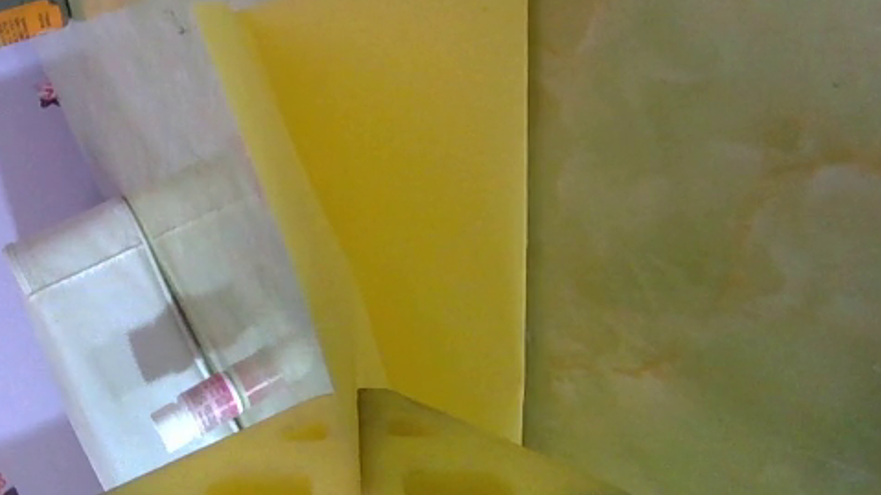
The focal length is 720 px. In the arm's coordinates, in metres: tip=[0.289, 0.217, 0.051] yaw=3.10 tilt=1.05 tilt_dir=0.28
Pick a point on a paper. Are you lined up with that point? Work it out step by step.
Paper: pixel (414, 126)
Spot straight below the gripper: (579, 294)
Gap right in the image ≈ -0.026 m
Gap up in the image ≈ 0.021 m
Image right, in the arm's axes = (cos(yaw), sin(yaw)) = (cos(3.10), sin(3.10)) = (-0.999, 0.042)
Image up, in the arm's axes = (-sin(yaw), cos(yaw)) = (-0.042, -0.999)
Move = gap right * image right + gap up * image up = -0.026 * (-0.999, 0.042) + 0.021 * (-0.042, -0.999) = (0.025, -0.022) m
Goal = tip + move = (0.289, 0.217) + (0.025, -0.022) = (0.314, 0.195) m
Distance to move = sqrt(0.025^2 + (-0.022)^2) = 0.033 m
Lined up (within 0.02 m)? 0.033 >= 0.02, so no
